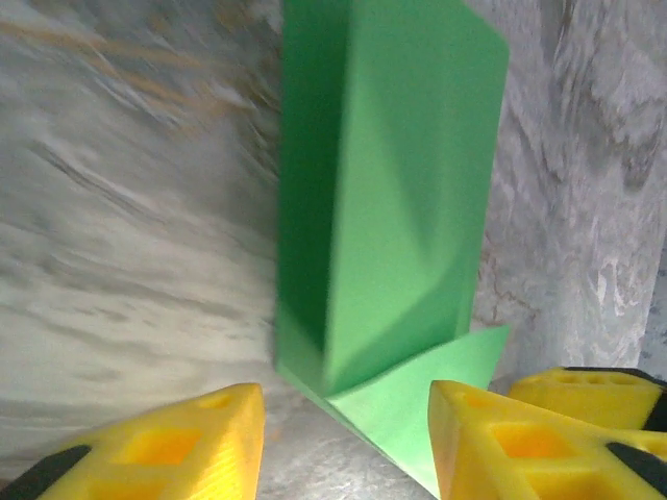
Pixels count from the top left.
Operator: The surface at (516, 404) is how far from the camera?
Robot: That's 75 mm.
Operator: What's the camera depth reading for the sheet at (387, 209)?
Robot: Maybe 104 mm.
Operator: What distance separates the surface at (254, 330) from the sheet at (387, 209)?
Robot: About 46 mm apart.
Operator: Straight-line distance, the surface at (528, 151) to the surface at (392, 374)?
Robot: Estimated: 141 mm.
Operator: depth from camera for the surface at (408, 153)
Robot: About 105 mm.
